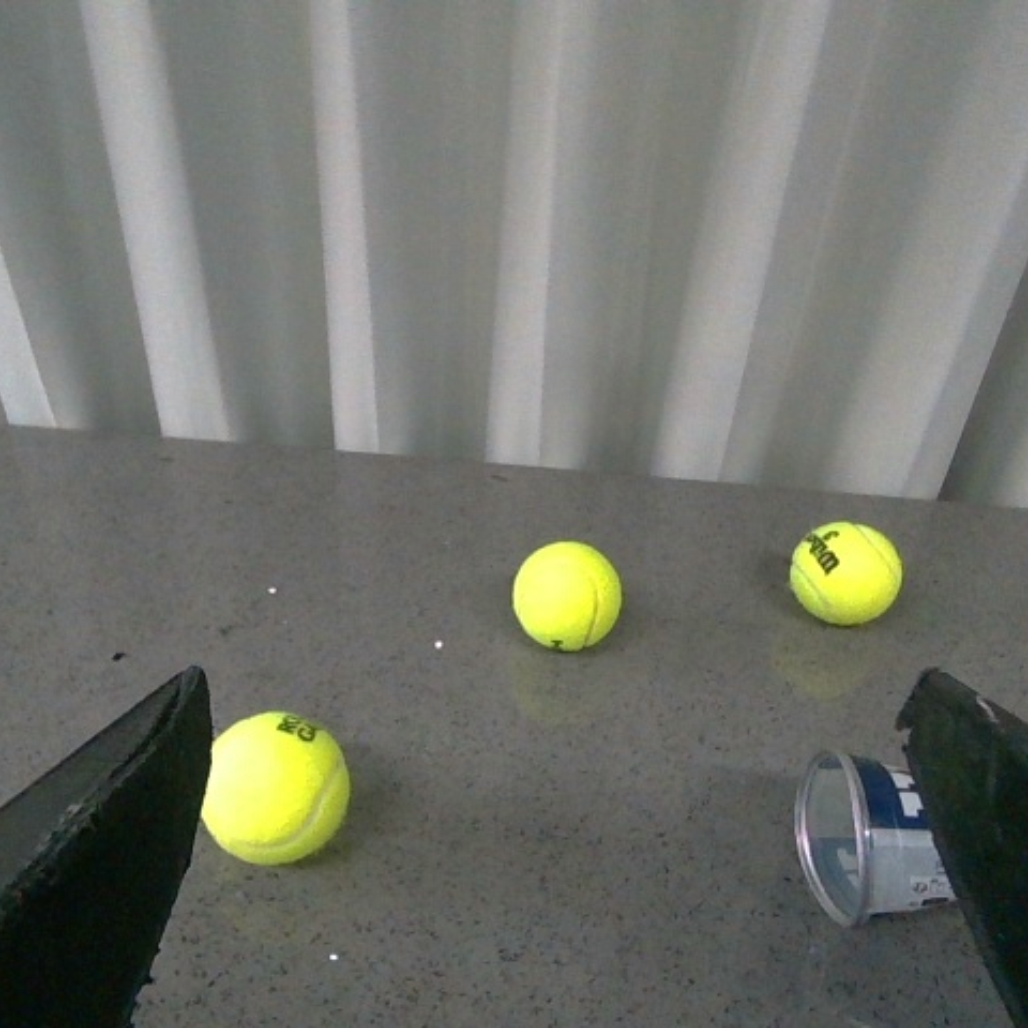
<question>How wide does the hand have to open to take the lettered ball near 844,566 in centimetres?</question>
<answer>approximately 6.8 cm</answer>
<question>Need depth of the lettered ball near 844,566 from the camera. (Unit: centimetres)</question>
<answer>approximately 53.9 cm</answer>
